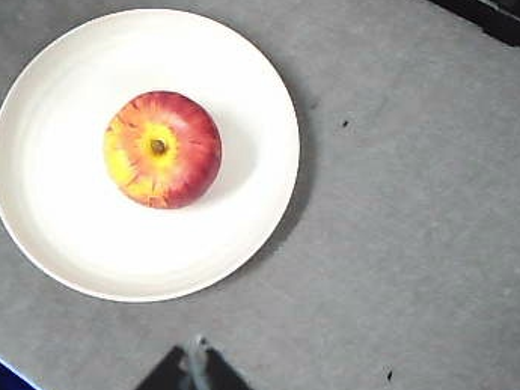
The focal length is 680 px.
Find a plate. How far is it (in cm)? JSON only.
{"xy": [113, 247], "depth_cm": 43.5}
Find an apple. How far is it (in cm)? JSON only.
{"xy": [163, 142], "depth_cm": 39.6}
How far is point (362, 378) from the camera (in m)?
0.408
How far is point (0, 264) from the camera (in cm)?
44.8
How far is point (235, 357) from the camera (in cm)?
41.9
